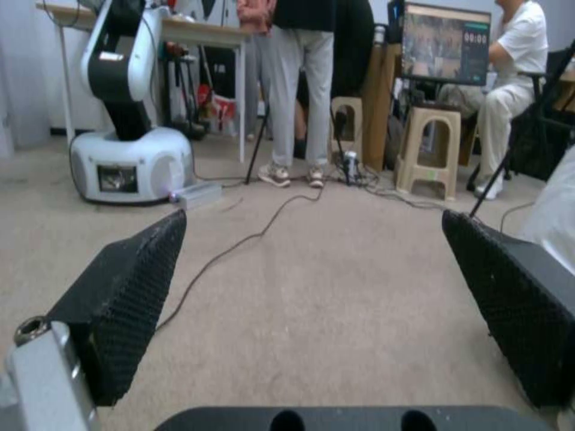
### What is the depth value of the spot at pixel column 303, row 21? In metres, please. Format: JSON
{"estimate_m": 1.505}

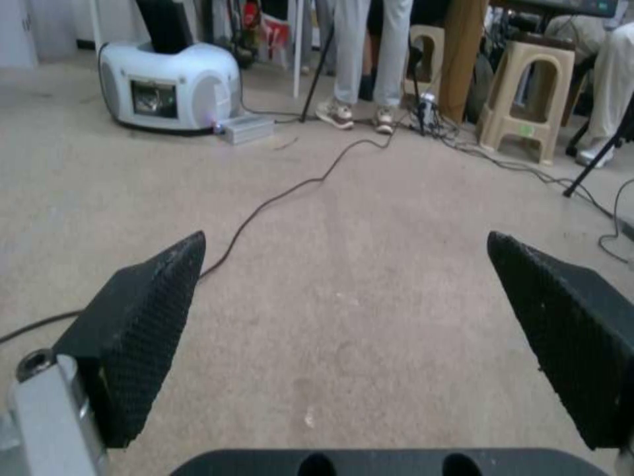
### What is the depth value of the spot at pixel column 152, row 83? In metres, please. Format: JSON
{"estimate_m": 1.192}

